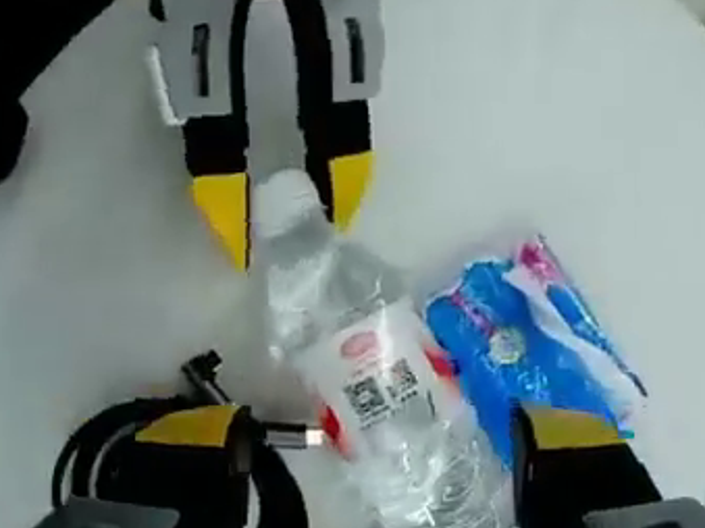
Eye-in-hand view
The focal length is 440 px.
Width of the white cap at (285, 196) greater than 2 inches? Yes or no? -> No
